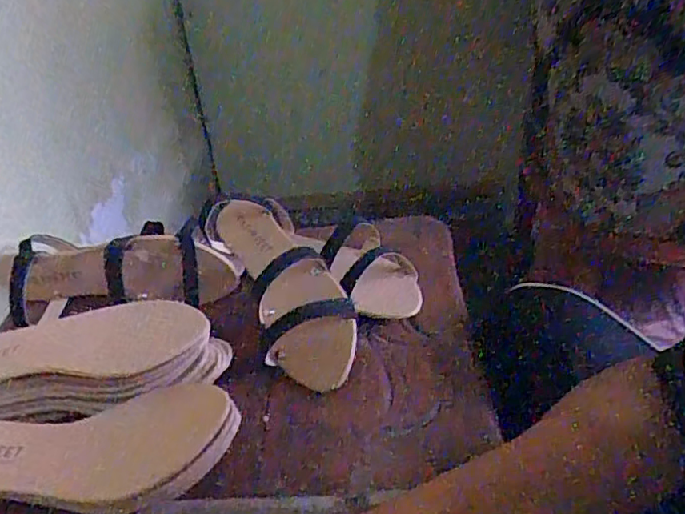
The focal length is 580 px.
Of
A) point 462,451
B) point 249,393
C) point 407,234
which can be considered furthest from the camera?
point 407,234

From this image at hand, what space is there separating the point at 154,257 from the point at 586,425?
37.6cm

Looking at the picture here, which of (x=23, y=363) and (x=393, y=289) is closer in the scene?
(x=23, y=363)

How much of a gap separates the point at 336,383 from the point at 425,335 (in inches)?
3.61

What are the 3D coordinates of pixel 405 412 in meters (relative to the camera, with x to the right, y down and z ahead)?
(0.048, 0.120, 0.446)

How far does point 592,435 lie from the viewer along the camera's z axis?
0.389 metres

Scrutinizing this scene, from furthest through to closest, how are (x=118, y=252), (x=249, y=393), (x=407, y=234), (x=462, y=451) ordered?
(x=407, y=234) > (x=118, y=252) > (x=249, y=393) > (x=462, y=451)

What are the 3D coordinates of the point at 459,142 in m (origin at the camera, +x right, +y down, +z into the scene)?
(0.101, -0.099, 0.499)

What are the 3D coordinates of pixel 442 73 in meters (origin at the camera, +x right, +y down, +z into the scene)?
(0.072, -0.131, 0.413)

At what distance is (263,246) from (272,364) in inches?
5.28

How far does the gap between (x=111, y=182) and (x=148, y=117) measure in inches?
5.20

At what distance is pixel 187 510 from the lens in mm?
369

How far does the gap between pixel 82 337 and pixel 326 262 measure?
0.201 metres

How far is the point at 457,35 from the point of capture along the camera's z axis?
0.370 metres

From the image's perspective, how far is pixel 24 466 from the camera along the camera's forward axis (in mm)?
381

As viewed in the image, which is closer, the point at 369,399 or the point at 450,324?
the point at 369,399

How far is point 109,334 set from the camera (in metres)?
0.443

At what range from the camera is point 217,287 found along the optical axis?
53.8cm

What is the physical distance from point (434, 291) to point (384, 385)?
107 mm

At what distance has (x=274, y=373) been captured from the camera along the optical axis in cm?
47.1

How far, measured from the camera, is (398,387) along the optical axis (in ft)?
1.525

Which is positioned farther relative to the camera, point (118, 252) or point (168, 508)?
point (118, 252)

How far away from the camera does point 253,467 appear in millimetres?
404
